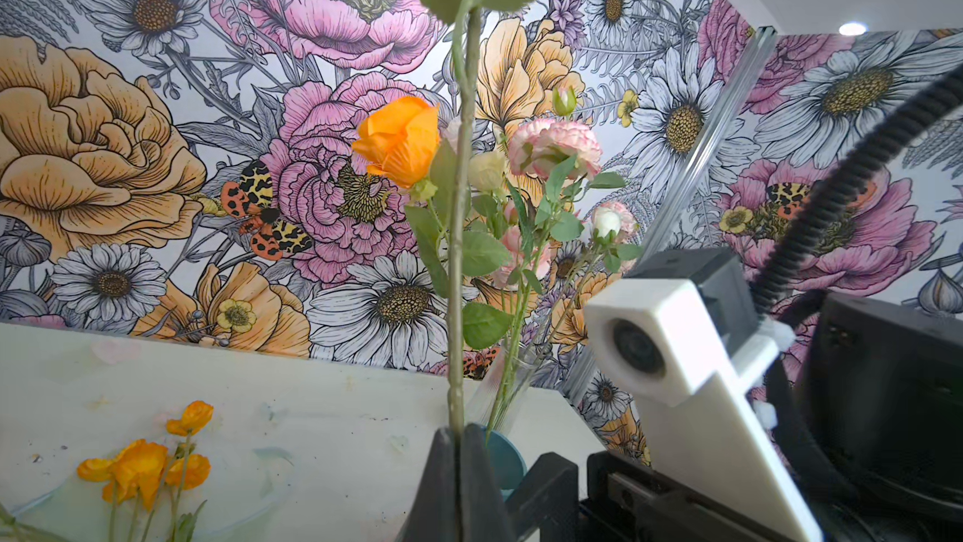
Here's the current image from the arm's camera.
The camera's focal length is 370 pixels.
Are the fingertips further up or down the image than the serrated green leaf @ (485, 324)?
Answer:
Down
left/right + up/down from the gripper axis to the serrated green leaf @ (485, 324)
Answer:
Right by 2.3 cm / down by 9.6 cm
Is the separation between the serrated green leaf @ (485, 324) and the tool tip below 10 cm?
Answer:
Nope
